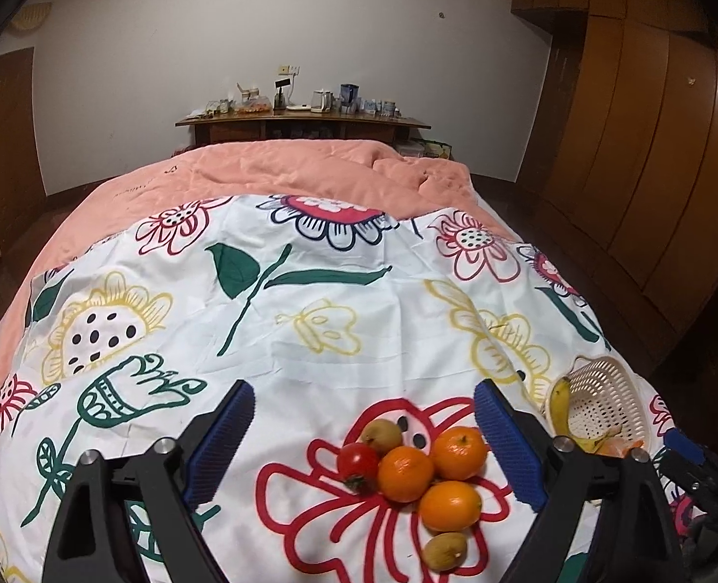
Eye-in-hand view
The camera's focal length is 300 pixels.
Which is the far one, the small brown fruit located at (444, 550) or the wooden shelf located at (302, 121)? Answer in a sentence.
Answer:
The wooden shelf is further.
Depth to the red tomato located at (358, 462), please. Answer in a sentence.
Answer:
It's roughly 171 millimetres from the lens.
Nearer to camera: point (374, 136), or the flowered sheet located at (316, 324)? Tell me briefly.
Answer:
The flowered sheet located at (316, 324), I think.
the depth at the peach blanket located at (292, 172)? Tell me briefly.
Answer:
Around 788 millimetres.
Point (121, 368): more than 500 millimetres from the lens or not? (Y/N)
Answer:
N.
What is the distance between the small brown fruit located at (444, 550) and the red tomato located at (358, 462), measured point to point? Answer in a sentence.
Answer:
The distance is about 83 millimetres.
